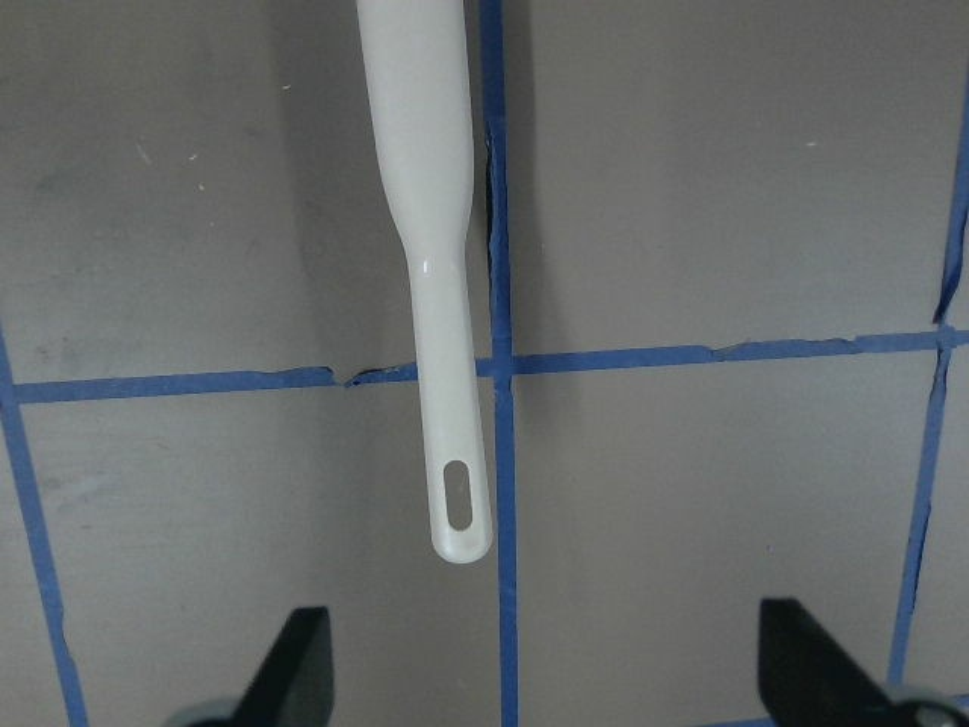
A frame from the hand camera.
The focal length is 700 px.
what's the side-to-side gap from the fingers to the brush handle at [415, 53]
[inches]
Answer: 1.6 inches to the left
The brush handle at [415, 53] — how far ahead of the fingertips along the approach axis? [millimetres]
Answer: 117 millimetres
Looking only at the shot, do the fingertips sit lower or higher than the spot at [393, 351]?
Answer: lower
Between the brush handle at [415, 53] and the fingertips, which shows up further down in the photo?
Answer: the fingertips
